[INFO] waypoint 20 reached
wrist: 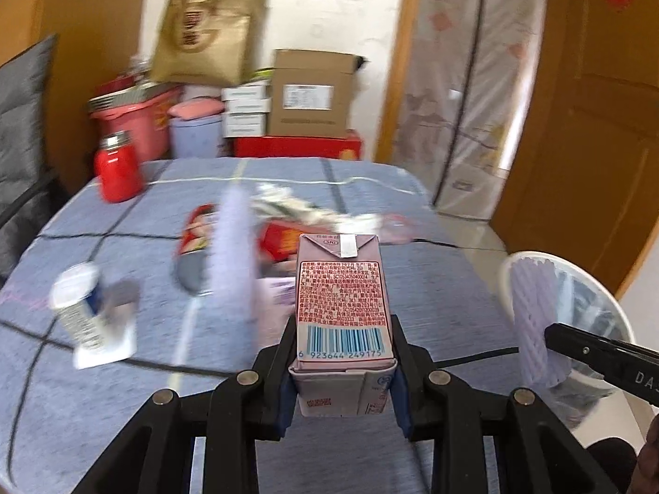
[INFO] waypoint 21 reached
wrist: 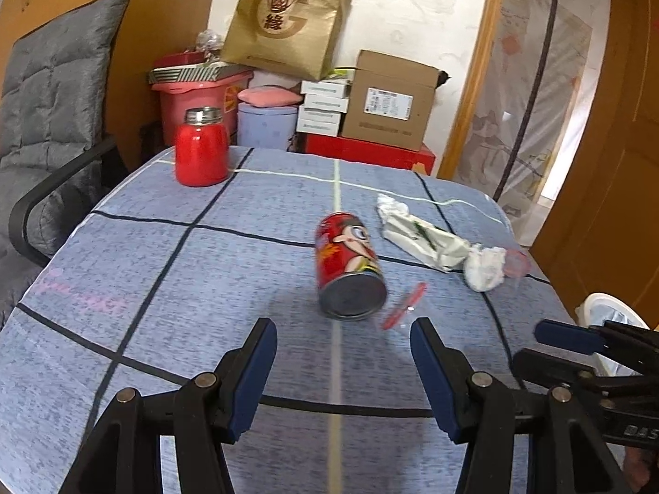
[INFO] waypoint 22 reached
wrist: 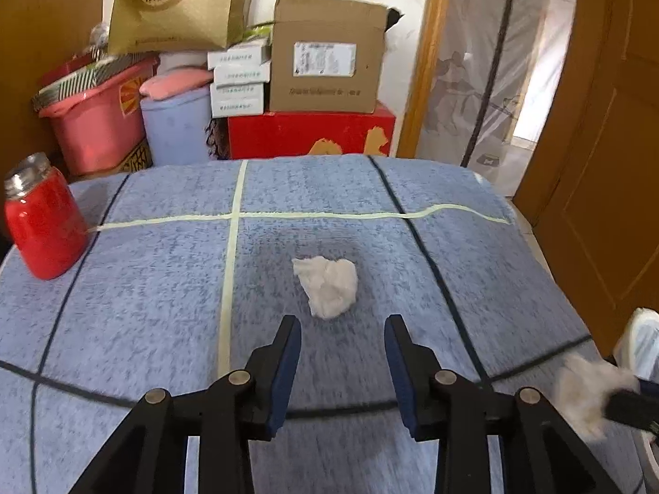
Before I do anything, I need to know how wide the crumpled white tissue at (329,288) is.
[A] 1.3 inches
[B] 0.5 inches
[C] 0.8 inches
[A]
